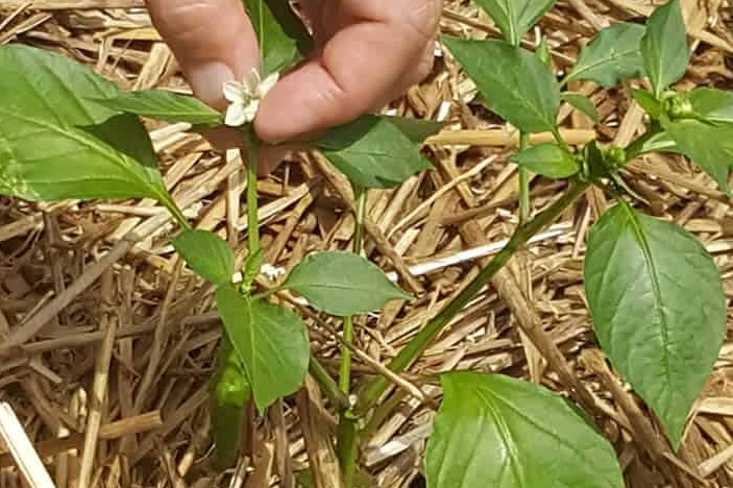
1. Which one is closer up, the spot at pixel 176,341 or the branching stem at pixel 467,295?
Pretty sure it's the branching stem at pixel 467,295.
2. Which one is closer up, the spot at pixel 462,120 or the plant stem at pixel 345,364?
Pretty sure it's the plant stem at pixel 345,364.
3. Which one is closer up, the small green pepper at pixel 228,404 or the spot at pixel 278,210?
Pretty sure it's the small green pepper at pixel 228,404.
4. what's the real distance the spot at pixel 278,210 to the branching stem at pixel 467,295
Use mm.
Looks like 185 mm.
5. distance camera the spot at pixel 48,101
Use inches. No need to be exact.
The camera is 23 in from the spot at pixel 48,101.
